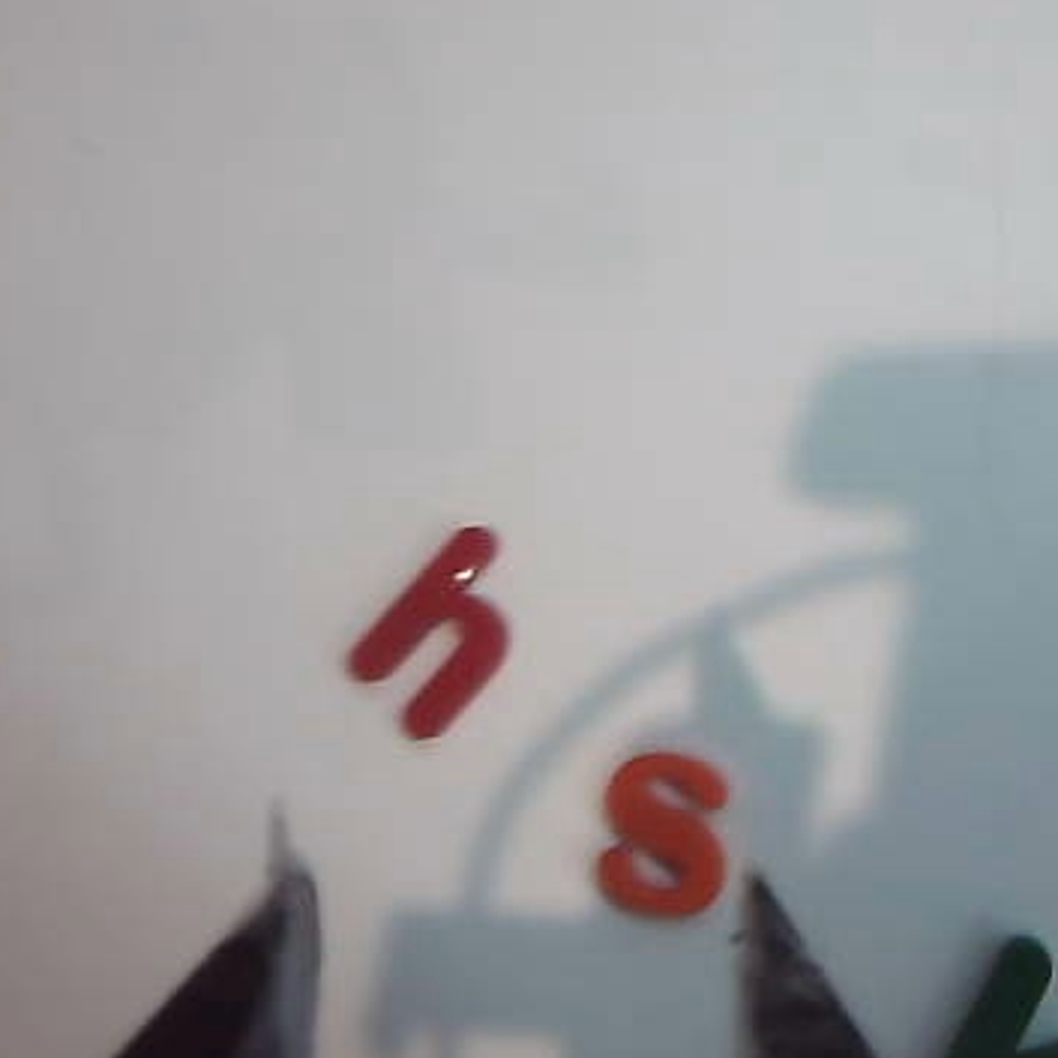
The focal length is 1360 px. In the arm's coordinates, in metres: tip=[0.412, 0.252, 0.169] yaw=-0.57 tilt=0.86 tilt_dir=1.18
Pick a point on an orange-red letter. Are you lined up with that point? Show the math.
Orange-red letter: pixel (663, 795)
Where the gripper would land if lowered vertically: (760, 844)
Gap right in the picture ≈ -0.015 m
Gap up in the picture ≈ 0.007 m
Picture right, in the arm's axes = (cos(yaw), sin(yaw)) = (cos(-0.57), sin(-0.57)) = (0.842, -0.540)
Picture up, in the arm's axes = (-sin(yaw), cos(yaw)) = (0.540, 0.842)
Move = gap right × picture right + gap up × picture up = -0.015 × (0.842, -0.540) + 0.007 × (0.540, 0.842) = (-0.009, 0.014) m
Goal = tip + move = (0.412, 0.252) + (-0.009, 0.014) = (0.403, 0.266) m
Distance to move = √((-0.009)² + 0.014²) = 0.017 m
Lined up (within 0.02 m)? 0.017 < 0.02, so yes
